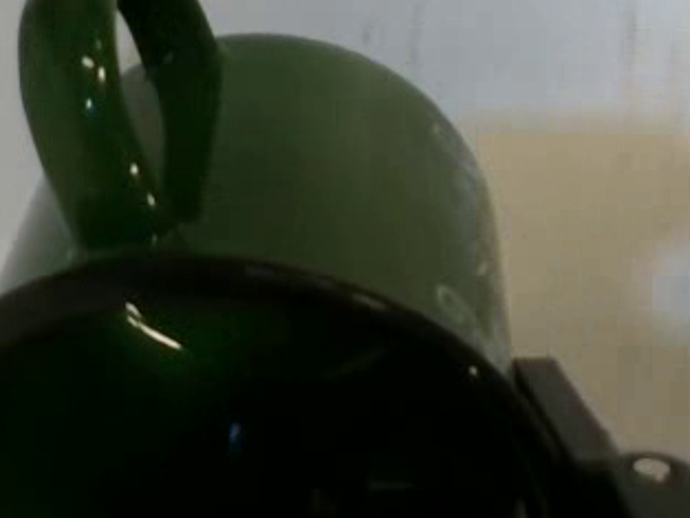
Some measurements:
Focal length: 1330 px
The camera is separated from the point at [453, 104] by 274 mm.
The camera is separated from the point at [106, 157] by 136 mm.
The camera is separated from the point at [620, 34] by 268 mm.
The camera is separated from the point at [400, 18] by 272 mm.
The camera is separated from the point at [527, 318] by 279 mm.
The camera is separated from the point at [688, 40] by 266 mm.
